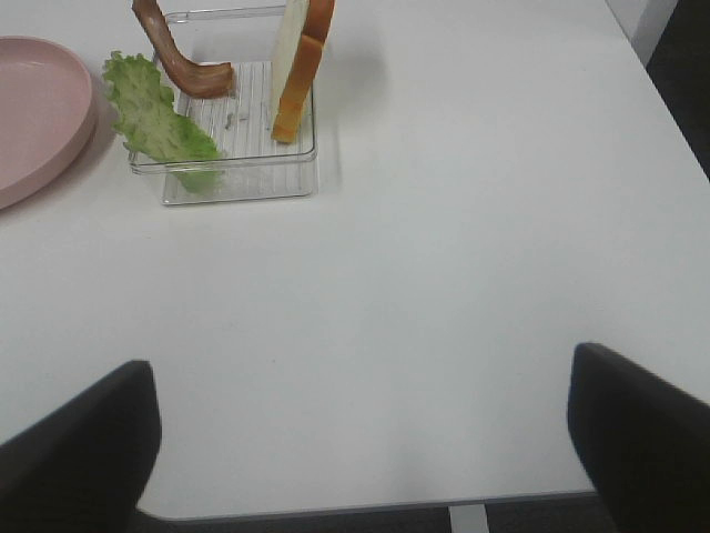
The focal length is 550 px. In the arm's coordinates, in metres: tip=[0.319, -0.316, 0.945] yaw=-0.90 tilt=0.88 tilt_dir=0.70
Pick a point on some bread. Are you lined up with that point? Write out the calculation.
Bread: pixel (304, 28)
Spot straight below the gripper: (357, 493)
Error right in the picture: about -0.035 m
Error up in the picture: about 0.281 m
Picture right, in the arm's axes = (cos(yaw), sin(yaw)) = (cos(-0.90), sin(-0.90)) = (0.622, -0.783)
Picture up, in the arm's axes = (-sin(yaw), cos(yaw)) = (0.783, 0.622)
Move = error right * picture right + error up * picture up = -0.035 * (0.622, -0.783) + 0.281 * (0.783, 0.622) = (0.198, 0.202) m
New position = tip + move = (0.319, -0.316) + (0.198, 0.202) = (0.517, -0.114) m
Distance to move = sqrt(0.198^2 + 0.202^2) = 0.283 m
Lined up (within 0.02 m)? 0.283 >= 0.02, so no
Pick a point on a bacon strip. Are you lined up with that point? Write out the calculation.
Bacon strip: pixel (198, 80)
Spot straight below the gripper: (357, 493)
Error right in the picture: about -0.138 m
Error up in the picture: about 0.334 m
Picture right, in the arm's axes = (cos(yaw), sin(yaw)) = (cos(-0.90), sin(-0.90)) = (0.622, -0.783)
Picture up, in the arm's axes = (-sin(yaw), cos(yaw)) = (0.783, 0.622)
Move = error right * picture right + error up * picture up = -0.138 * (0.622, -0.783) + 0.334 * (0.783, 0.622) = (0.176, 0.316) m
New position = tip + move = (0.319, -0.316) + (0.176, 0.316) = (0.495, 0.000) m
Distance to move = sqrt(0.176^2 + 0.316^2) = 0.362 m
Lined up (within 0.02 m)? 0.362 >= 0.02, so no
